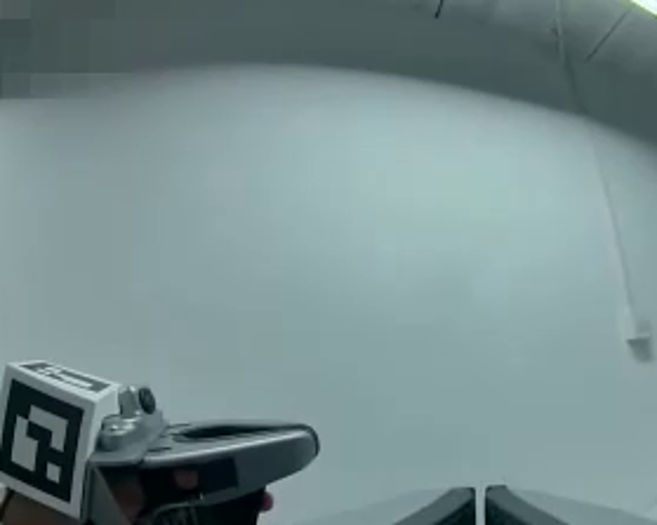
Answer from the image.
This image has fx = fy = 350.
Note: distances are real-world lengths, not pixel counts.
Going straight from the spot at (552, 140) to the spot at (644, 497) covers 1.187m.
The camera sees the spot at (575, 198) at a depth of 0.908m.
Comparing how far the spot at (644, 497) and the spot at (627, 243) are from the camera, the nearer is the spot at (644, 497).
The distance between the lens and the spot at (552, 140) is 0.983m.
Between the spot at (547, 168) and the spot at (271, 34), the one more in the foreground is the spot at (547, 168).
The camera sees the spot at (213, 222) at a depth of 0.911m.
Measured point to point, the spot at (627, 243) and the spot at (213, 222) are 1.191m apart.
